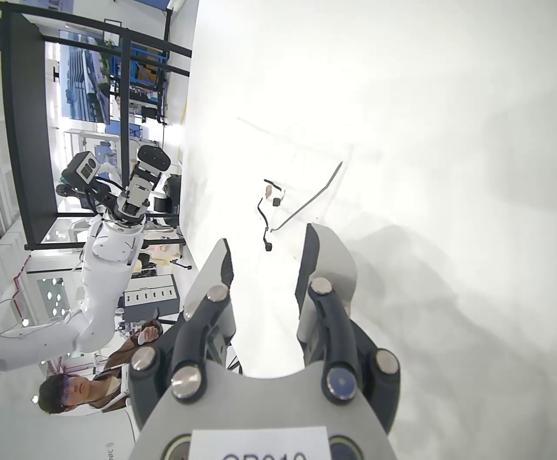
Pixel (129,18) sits 255 centimeters from the camera.
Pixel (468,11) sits 8 centimeters from the camera.
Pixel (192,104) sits 44 centimeters from the camera.
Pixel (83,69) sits 228 centimeters from the camera.
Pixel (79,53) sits 219 centimeters from the camera.
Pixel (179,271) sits 277 centimeters from the camera.
